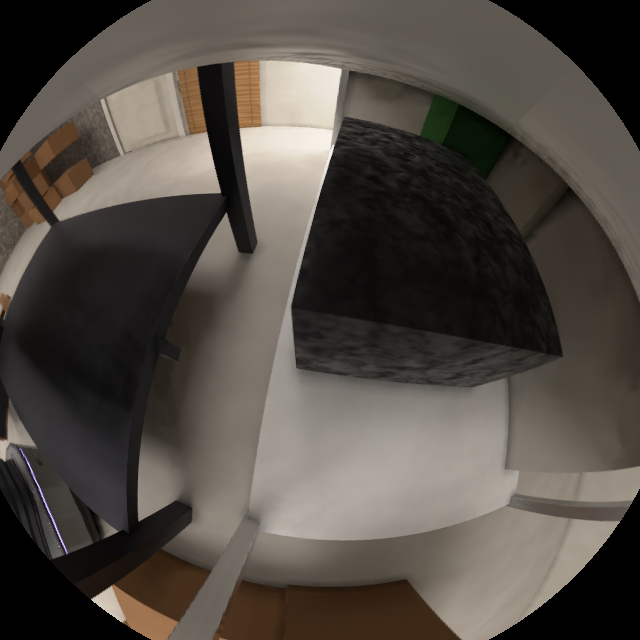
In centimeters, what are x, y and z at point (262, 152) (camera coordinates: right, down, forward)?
(-39.0, -113.6, 113.8)

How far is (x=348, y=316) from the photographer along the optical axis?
9.27 inches

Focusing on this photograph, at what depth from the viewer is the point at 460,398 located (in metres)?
0.53

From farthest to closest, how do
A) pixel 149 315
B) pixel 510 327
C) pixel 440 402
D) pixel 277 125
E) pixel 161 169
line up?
pixel 277 125, pixel 161 169, pixel 440 402, pixel 149 315, pixel 510 327

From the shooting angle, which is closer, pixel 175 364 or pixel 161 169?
pixel 175 364

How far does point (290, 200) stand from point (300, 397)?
2.783 feet

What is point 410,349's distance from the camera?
301 millimetres

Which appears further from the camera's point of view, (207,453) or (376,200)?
(207,453)

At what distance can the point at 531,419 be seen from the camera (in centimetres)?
40.4

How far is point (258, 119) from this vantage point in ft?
4.41

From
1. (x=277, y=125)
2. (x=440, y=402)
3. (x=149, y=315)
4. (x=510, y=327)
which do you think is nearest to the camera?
(x=510, y=327)

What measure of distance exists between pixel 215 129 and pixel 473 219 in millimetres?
619

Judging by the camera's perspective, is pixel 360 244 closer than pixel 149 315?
Yes

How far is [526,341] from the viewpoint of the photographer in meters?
0.25

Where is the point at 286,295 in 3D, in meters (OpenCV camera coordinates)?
(-0.108, -0.079, 0.695)

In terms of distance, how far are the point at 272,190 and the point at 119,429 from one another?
1.10 metres

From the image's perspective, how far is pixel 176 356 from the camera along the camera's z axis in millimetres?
395

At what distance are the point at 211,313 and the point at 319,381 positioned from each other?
1.339ft

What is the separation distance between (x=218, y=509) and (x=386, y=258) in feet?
2.42

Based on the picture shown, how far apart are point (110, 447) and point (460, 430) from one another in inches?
34.38

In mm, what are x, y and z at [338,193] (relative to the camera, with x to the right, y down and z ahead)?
(32, -217, 330)

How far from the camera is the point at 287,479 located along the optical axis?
0.42m

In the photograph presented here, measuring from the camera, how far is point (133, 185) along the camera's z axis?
0.99 m
